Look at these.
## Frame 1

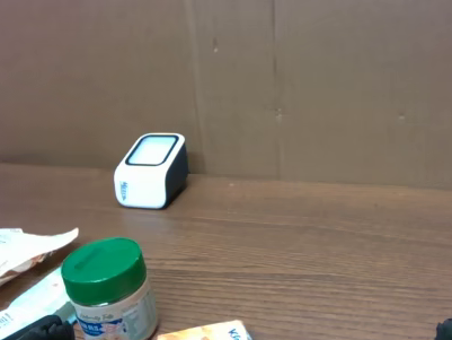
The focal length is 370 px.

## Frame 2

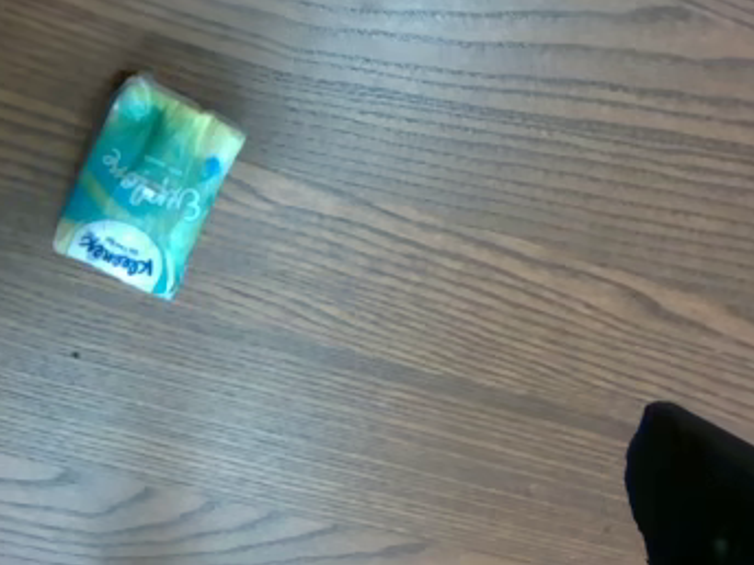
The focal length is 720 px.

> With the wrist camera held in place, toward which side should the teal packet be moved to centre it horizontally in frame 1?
Right.
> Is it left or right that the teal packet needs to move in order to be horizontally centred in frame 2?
Right.
